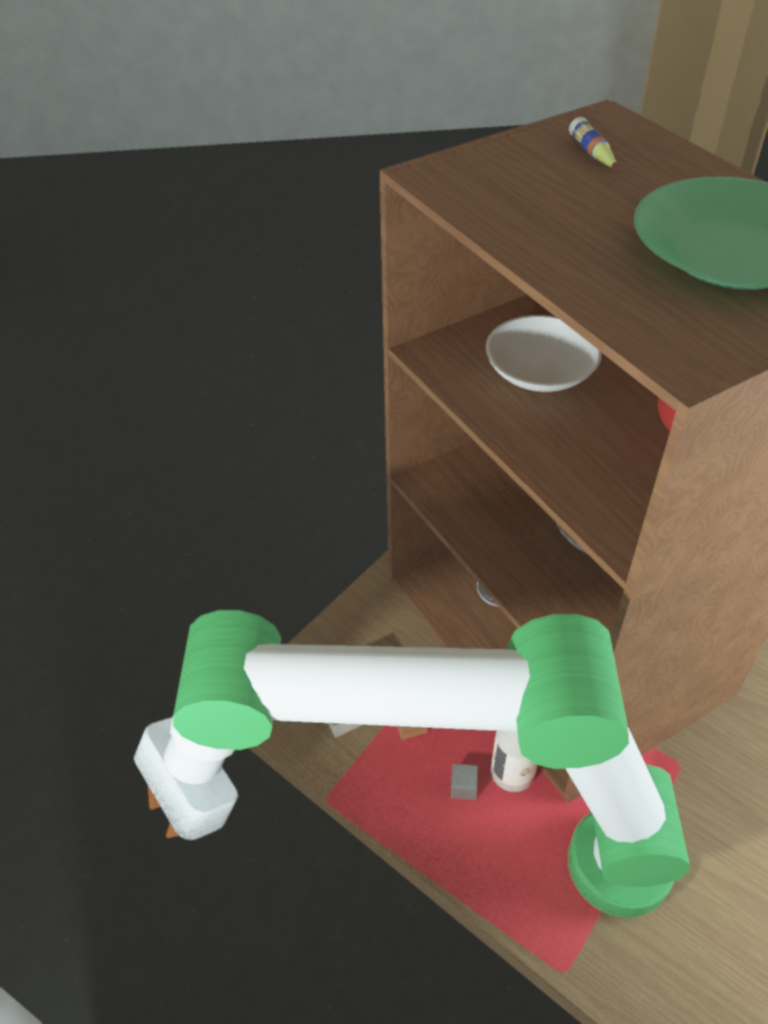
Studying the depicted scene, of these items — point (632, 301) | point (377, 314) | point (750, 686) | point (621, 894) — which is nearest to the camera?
point (632, 301)

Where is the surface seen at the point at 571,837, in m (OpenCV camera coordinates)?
(0.203, 0.353, 0.973)

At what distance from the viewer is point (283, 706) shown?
726 millimetres

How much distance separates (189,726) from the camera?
74.0 centimetres

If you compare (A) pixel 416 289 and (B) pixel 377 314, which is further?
(B) pixel 377 314

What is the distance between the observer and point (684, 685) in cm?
94.8

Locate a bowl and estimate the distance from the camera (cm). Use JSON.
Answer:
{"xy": [541, 353], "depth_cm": 91.3}

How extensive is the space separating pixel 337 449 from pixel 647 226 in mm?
1717

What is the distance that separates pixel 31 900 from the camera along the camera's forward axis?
160.0 cm

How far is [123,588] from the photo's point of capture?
2.072 meters

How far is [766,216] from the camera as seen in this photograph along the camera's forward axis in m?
0.713

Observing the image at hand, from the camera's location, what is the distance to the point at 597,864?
0.918m

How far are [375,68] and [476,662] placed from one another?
328.3 cm

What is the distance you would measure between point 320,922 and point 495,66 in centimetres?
313.9

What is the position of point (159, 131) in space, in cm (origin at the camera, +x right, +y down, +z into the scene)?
(-88.0, -149.2, 352.0)

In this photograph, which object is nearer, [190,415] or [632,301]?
[632,301]

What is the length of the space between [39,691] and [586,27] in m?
3.064

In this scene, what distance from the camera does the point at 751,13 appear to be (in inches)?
107.56

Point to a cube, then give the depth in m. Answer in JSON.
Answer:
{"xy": [464, 781], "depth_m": 0.989}
